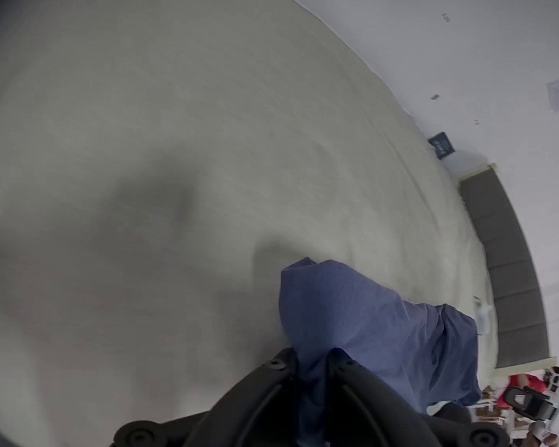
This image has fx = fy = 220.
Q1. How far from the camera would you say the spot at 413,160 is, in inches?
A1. Looks like 17.0 in.

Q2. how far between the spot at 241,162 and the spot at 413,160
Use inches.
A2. Roughly 16.8 in.

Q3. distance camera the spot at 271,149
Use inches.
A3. About 7.5 in from the camera.

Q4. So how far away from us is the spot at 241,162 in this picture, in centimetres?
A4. Estimated at 16.9 cm.

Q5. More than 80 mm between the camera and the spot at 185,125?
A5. yes

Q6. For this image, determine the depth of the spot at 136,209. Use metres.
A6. 0.118 m or so.

